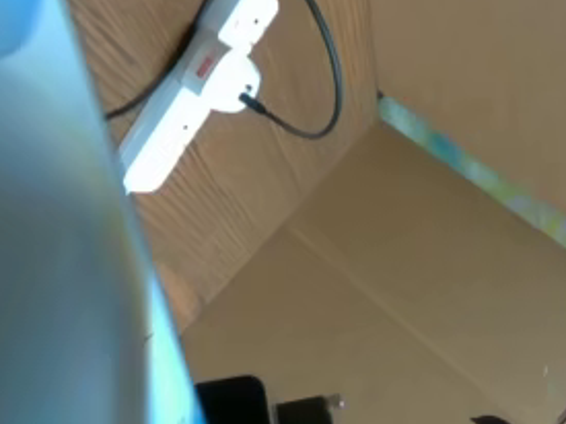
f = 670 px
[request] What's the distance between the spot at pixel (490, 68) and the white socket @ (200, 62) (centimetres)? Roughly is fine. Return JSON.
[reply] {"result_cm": 34}
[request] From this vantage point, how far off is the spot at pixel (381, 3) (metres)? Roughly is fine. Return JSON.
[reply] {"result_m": 0.77}
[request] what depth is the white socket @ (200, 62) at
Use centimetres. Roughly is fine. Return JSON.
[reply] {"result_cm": 53}
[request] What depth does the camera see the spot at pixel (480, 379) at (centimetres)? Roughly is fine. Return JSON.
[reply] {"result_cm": 90}
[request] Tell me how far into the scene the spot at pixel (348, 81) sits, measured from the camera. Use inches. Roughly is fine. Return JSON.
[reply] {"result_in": 34}
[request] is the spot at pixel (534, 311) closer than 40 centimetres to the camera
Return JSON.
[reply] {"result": false}
